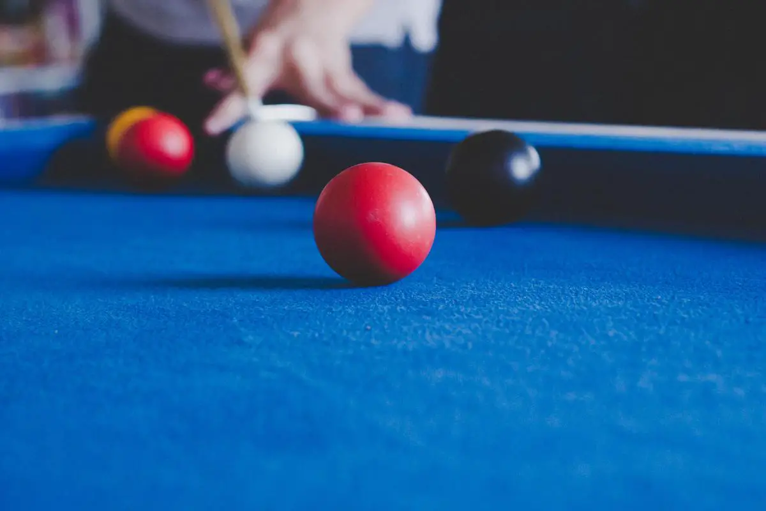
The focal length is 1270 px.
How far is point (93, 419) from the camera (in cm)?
44.1
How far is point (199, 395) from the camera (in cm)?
45.6
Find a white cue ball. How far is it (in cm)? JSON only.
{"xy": [264, 154], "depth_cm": 75.9}
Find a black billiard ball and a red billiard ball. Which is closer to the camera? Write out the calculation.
Black billiard ball: pixel (493, 177), depth ≈ 65.7 cm
Red billiard ball: pixel (374, 225), depth ≈ 54.8 cm
Compare the depths: 54.8 < 65.7
Closer to the camera: red billiard ball
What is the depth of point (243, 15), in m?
1.052
